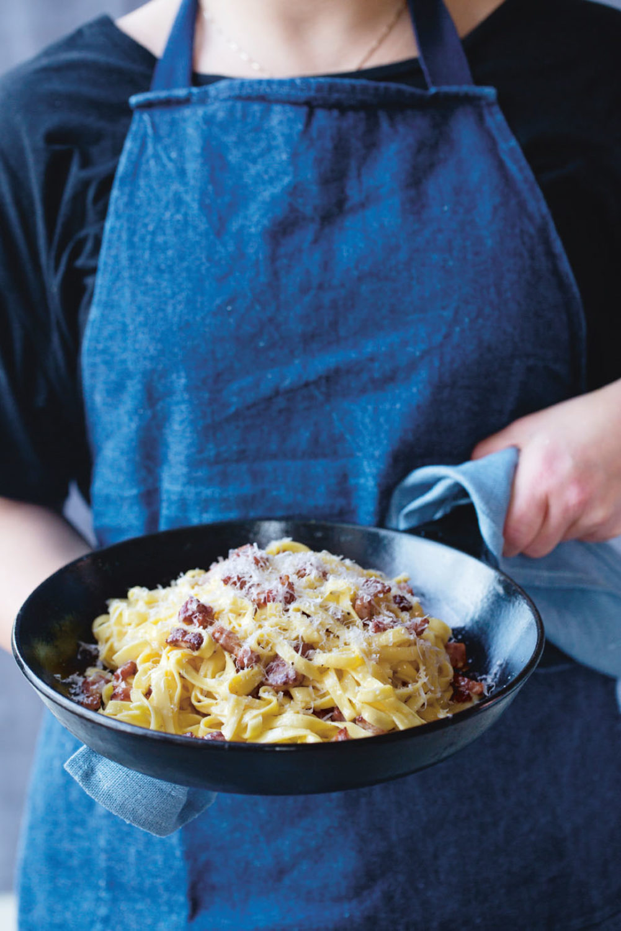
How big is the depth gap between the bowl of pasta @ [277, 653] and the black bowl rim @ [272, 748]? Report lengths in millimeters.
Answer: 109 millimetres
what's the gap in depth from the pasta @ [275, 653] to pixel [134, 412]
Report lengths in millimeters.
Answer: 167 millimetres
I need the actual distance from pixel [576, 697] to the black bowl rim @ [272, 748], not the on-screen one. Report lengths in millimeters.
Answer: 360 millimetres
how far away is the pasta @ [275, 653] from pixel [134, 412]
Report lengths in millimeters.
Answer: 241 millimetres
